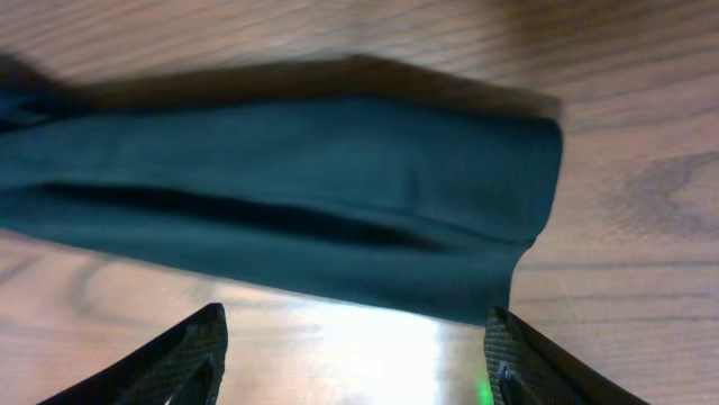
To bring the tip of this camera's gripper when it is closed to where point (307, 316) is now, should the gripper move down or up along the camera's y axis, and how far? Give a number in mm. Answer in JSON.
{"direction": "down", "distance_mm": 34}

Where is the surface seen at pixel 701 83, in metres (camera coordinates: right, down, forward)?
(0.124, -0.042, 0.130)

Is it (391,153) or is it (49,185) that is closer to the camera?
(391,153)

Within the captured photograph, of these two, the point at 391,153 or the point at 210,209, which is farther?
the point at 210,209

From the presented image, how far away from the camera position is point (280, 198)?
0.164 metres

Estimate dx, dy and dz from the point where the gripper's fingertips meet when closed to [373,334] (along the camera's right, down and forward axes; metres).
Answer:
(0.011, 0.044, 0.121)

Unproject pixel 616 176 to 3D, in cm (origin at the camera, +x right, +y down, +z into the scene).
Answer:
(10.8, -1.0, 15.0)

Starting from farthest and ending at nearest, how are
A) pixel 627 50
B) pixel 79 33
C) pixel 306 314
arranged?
1. pixel 306 314
2. pixel 79 33
3. pixel 627 50

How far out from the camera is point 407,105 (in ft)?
0.465

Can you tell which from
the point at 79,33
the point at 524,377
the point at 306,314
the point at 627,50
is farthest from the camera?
the point at 306,314

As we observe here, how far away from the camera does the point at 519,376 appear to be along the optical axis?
7.6cm

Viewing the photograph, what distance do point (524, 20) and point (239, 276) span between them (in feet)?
0.562

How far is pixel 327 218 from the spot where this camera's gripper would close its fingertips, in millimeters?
79

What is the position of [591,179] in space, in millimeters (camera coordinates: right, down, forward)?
(99, -9, 152)

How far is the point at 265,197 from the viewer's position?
0.165 m

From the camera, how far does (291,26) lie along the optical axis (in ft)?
0.454

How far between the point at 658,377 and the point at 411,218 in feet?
0.579

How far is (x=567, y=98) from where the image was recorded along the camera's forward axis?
0.452 feet

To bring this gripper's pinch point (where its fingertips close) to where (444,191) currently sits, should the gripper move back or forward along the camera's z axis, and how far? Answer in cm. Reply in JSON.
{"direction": "forward", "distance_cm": 5.6}

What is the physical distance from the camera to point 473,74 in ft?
0.454

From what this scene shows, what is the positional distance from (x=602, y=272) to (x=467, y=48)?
125mm

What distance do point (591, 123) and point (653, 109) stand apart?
21mm

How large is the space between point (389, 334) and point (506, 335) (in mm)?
141

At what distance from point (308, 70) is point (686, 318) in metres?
0.218

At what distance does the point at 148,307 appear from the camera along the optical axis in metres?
0.232

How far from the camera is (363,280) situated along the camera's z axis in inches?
7.14

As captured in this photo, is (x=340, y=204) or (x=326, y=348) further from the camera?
(x=326, y=348)
